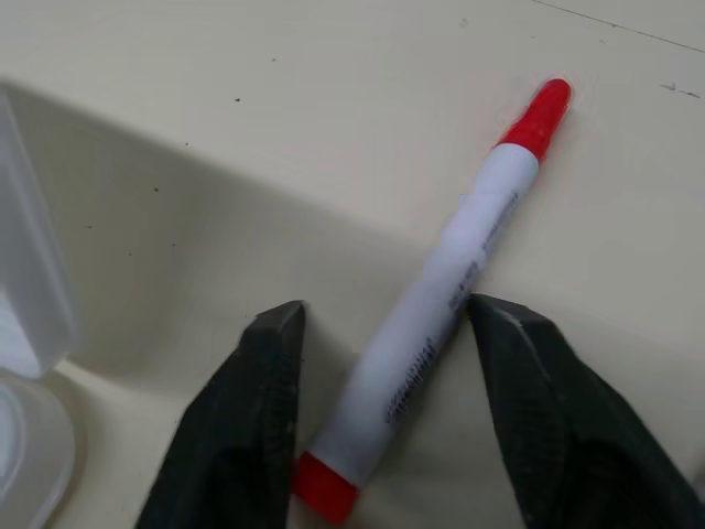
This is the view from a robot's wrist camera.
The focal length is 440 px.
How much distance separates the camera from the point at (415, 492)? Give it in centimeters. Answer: 8.6
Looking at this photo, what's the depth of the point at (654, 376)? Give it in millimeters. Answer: 97
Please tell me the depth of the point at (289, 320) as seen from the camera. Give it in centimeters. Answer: 9.2
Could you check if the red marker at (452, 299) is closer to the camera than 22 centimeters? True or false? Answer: true
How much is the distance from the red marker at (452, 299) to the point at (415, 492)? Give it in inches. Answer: 1.6
